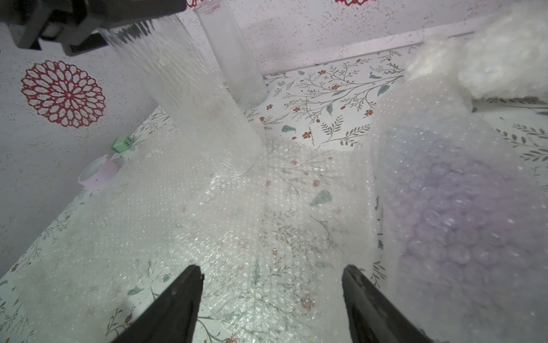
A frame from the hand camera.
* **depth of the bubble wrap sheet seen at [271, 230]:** 10.3in
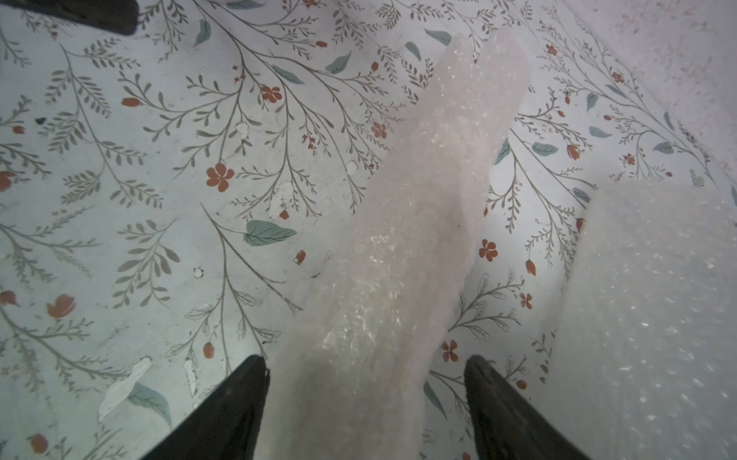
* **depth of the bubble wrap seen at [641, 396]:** 5.1in
